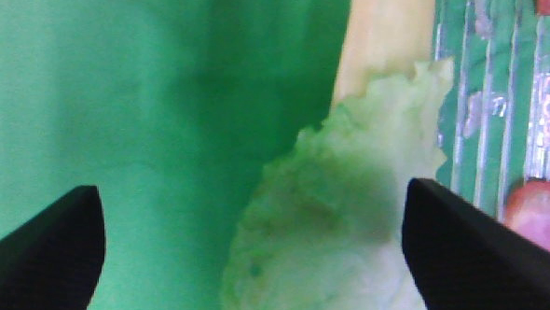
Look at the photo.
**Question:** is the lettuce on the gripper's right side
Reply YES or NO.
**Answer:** YES

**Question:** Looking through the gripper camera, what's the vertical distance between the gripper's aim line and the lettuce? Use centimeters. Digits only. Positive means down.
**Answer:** 1.4

